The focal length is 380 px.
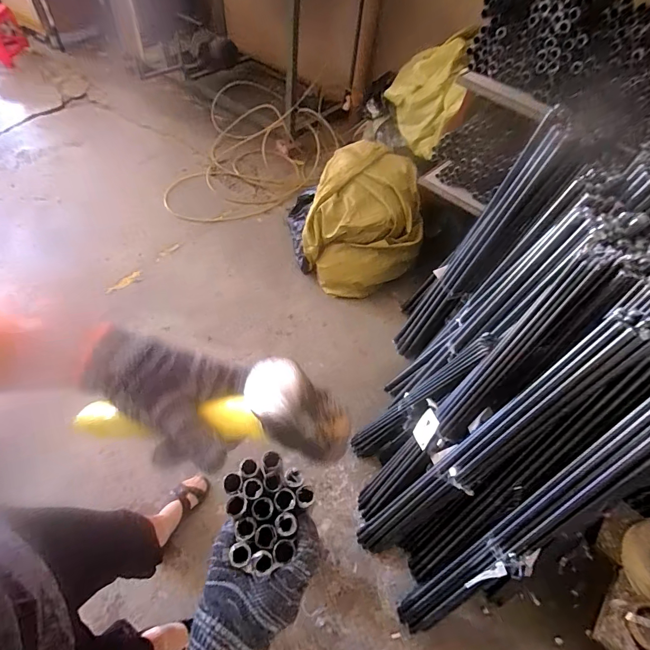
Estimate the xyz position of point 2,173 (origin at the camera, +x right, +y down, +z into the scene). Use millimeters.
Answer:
(-1541, -724, 1838)

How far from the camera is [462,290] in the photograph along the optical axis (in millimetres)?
1213

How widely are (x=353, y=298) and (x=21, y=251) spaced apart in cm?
148.9

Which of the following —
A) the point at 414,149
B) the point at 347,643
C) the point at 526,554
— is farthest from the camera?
the point at 414,149

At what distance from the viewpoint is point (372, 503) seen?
111.9 cm

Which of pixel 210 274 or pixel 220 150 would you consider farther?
pixel 220 150

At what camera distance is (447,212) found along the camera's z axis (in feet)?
5.805

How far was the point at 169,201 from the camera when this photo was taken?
187.0 centimetres

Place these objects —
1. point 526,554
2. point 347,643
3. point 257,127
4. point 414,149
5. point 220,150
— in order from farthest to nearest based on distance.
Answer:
point 257,127 > point 220,150 > point 414,149 > point 347,643 > point 526,554

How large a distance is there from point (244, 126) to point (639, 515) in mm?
2436

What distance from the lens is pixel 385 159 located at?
1.565 metres

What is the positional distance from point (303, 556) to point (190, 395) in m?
0.203

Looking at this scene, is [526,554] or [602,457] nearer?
[602,457]

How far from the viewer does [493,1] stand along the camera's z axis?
980 millimetres

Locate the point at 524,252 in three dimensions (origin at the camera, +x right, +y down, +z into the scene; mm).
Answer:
(509, -184, 984)

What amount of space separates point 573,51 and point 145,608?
5.800 ft

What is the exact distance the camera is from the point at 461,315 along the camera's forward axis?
1156mm

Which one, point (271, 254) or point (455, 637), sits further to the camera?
point (271, 254)

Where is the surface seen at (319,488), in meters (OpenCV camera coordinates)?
(-0.016, 0.515, 1.213)

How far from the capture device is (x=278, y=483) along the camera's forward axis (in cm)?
39.8

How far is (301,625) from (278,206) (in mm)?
1649

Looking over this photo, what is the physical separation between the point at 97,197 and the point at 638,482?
2265 mm

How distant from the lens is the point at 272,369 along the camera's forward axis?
0.230m
